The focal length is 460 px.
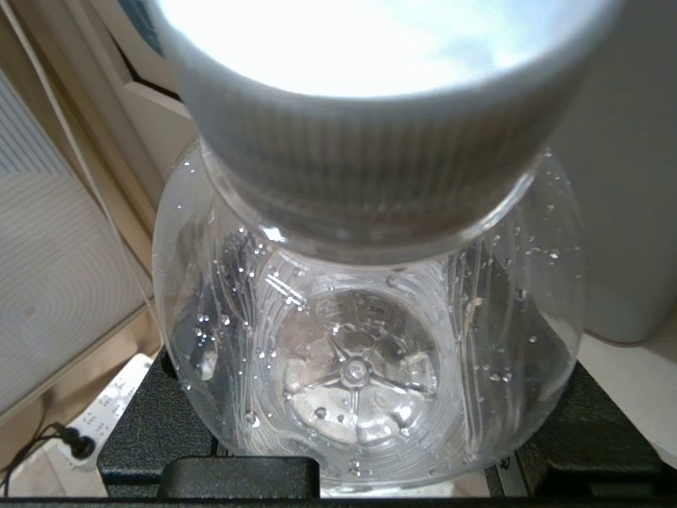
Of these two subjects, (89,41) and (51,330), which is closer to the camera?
(89,41)

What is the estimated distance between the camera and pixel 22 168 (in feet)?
2.087

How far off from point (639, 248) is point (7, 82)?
0.722 m

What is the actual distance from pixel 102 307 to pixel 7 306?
0.162m

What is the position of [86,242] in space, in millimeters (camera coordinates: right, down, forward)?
(-435, -21, 759)

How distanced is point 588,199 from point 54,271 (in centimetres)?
78.5

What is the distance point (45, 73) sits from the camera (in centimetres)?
55.6

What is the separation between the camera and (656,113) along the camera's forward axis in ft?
0.674

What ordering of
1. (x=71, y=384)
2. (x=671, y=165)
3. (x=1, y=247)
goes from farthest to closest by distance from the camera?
(x=71, y=384) > (x=1, y=247) > (x=671, y=165)

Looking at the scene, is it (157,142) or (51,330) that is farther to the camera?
(51,330)

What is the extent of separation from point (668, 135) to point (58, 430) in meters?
0.963

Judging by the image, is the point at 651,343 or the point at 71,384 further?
the point at 71,384

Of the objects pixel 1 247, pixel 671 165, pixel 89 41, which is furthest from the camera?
pixel 1 247

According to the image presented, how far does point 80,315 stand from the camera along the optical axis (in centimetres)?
81.4

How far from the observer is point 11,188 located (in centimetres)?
63.6

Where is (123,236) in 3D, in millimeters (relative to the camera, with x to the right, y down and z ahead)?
(-384, -33, 791)

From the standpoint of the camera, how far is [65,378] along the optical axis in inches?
32.66

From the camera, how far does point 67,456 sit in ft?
2.575

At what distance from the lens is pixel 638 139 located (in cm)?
21.9

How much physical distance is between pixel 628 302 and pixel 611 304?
1.2cm

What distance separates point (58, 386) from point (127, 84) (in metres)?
0.605

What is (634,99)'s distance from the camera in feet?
0.680

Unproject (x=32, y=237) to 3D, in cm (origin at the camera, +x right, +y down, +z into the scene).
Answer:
(-48.4, -2.7, 68.8)
